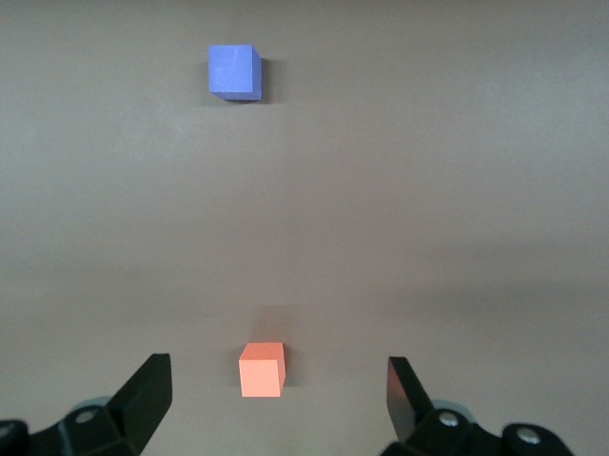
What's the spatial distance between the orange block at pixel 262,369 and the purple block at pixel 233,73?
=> Roughly 43.0 centimetres.
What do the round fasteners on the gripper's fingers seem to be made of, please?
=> Metal, by the look of them.
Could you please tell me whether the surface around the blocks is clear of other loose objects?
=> Yes, the surface around the blocks looks clear.
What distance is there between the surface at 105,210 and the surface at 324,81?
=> Roughly 40.6 centimetres.
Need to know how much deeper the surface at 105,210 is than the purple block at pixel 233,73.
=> Roughly 11.0 centimetres.
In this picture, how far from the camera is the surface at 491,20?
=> Roughly 51.1 centimetres.
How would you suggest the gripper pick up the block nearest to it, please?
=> Grip it gently by opposite sides.
